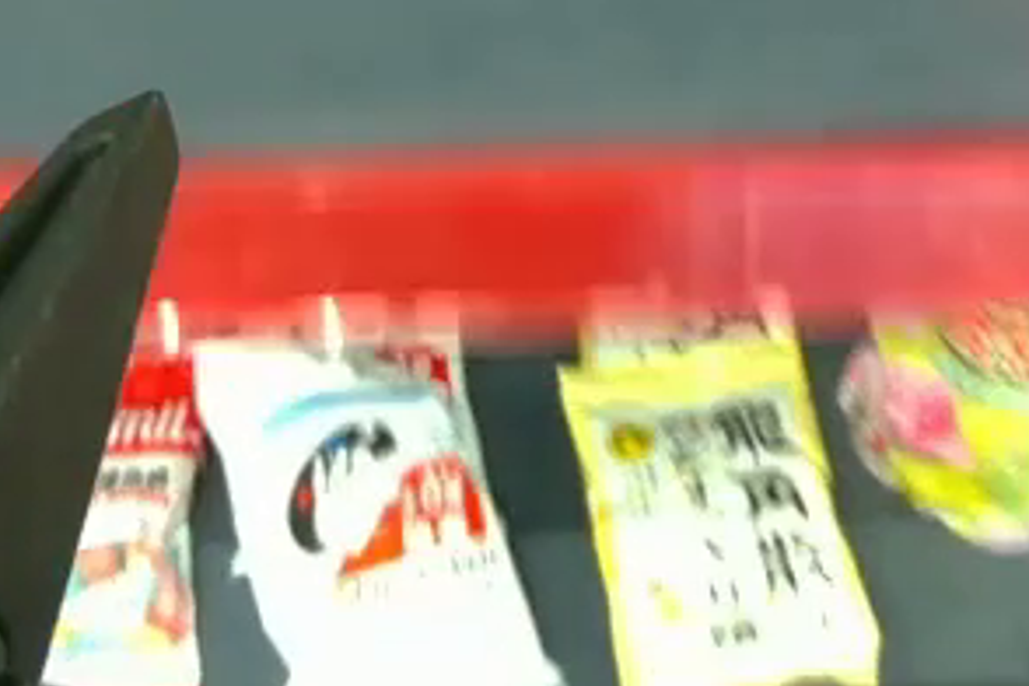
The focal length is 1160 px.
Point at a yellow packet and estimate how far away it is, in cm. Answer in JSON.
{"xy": [726, 554], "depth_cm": 54.8}
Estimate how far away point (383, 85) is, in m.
0.239
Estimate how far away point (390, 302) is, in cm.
24.3
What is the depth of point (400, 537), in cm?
52.5
